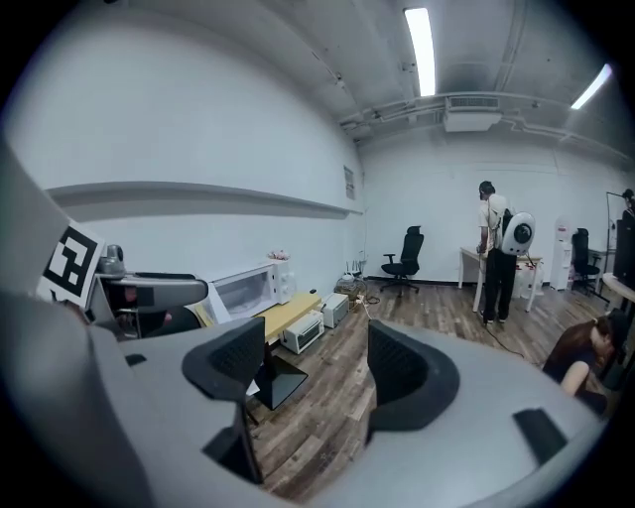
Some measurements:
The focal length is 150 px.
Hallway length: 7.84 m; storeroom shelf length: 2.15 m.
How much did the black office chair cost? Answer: The photo can't tell me what the chair cost.
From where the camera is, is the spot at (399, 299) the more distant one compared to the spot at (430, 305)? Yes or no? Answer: Yes
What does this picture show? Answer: A fisheye view past a gripper's jaws of a white-walled room with a wood-look floor, office chairs, tables, appliances and people.
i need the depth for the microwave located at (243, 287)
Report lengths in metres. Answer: ~0.89 m
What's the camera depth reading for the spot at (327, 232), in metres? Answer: ~2.13 m
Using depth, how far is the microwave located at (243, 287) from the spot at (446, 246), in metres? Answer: ~3.18 m
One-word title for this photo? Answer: Workspace
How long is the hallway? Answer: 7.84 m
